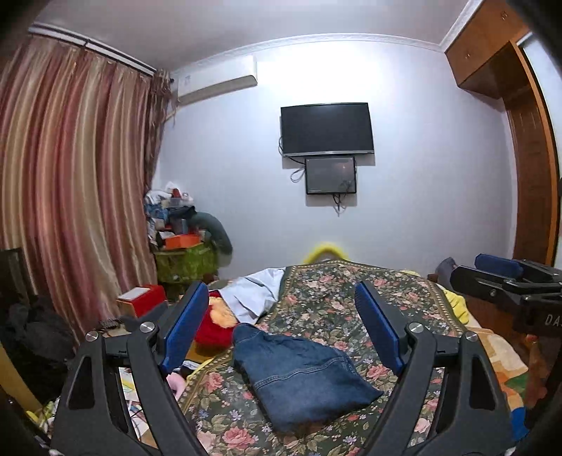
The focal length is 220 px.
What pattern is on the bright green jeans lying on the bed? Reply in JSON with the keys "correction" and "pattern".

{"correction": "the jeans are dark blue, not bright green", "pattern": "none, they look plain"}

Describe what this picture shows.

A gripper with black and blue fingers reaches toward a bed in a room with clothing on a floral cover, a striped curtain on the left, and screens and an air conditioner on the pale wall.

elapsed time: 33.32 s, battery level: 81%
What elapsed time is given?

33.32 s

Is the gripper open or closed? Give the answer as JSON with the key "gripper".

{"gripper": "open"}

Does the floral woven bedspread at <344, 291> lie farther from the camera than the point at <176, 78>? Return a boolean.

False

